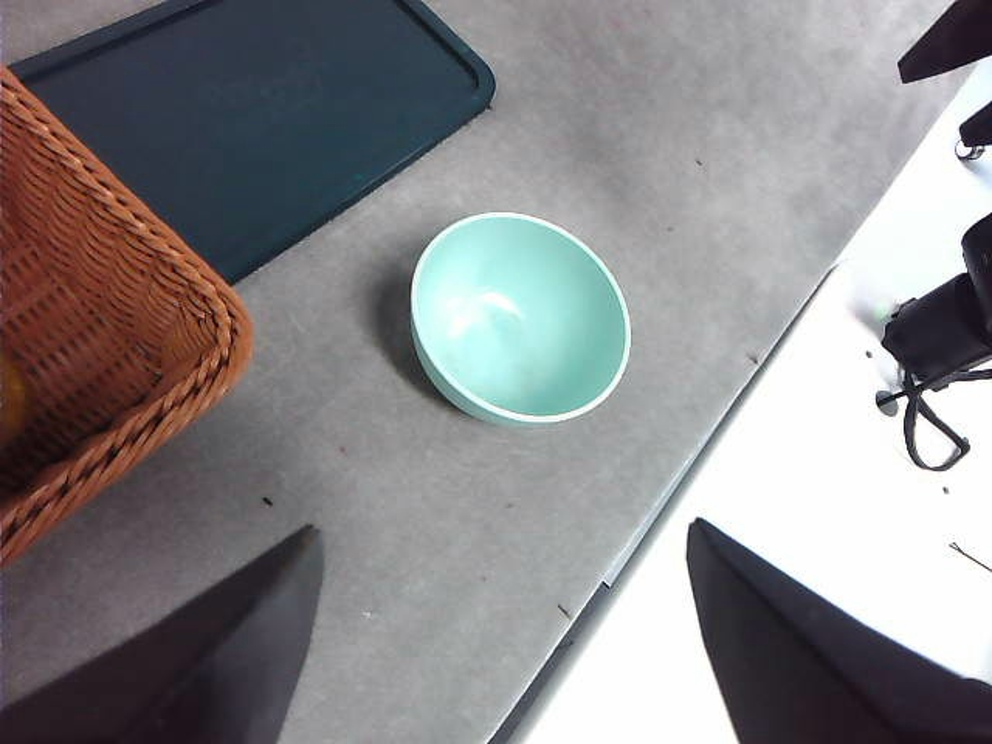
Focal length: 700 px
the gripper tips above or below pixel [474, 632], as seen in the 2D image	above
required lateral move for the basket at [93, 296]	left
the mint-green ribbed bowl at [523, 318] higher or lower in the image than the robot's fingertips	higher
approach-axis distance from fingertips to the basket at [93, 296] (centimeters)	22.0
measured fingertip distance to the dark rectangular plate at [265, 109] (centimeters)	37.7
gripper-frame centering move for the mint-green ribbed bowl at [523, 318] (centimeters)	0.8 to the right and 4.5 down
